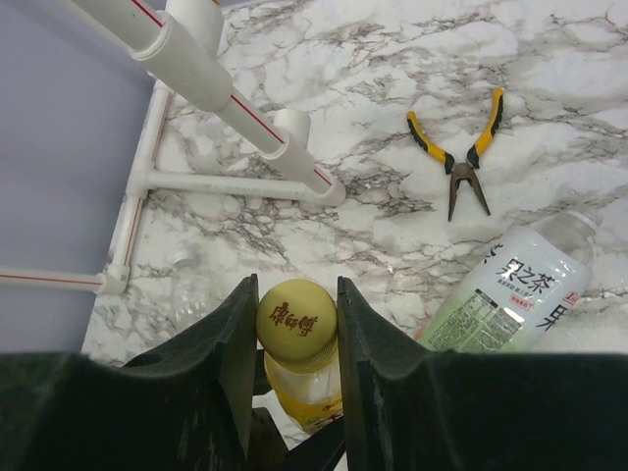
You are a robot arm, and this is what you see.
Say the yellow-handled pliers located at (461, 172) is blown rightward. Does it drift toward the edge or the middle of the image?
Options: the middle | the edge
the edge
If the picture were rotated 270 degrees clockwise, would the yellow-handled pliers located at (461, 172) appear above or below the yellow bottle located at (297, 319)?
Options: above | below
above
